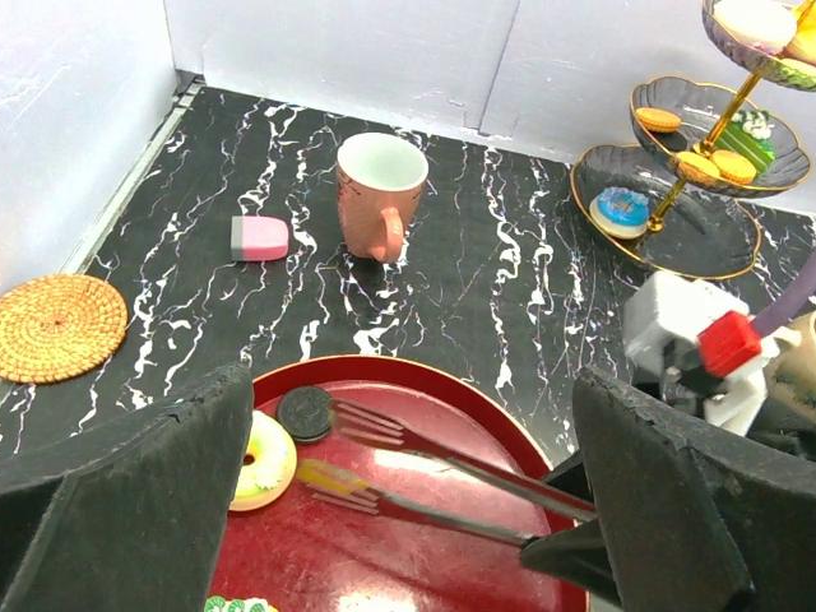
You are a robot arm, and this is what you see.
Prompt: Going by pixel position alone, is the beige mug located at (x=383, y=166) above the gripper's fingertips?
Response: yes

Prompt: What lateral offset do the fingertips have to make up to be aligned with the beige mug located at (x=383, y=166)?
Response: left 31 millimetres

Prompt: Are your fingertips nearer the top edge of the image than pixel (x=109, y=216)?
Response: no

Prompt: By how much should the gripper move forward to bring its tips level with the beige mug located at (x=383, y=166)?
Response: 336 millimetres

